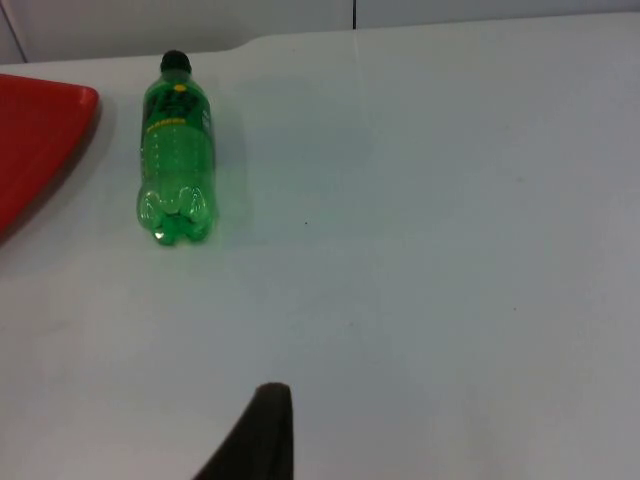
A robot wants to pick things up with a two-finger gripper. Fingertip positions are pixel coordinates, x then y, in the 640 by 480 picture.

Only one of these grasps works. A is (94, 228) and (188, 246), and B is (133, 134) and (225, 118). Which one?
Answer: B

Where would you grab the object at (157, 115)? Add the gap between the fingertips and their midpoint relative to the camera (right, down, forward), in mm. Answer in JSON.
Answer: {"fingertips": [[136, 136], [223, 128]], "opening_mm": 80, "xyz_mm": [-128, -116, 567]}

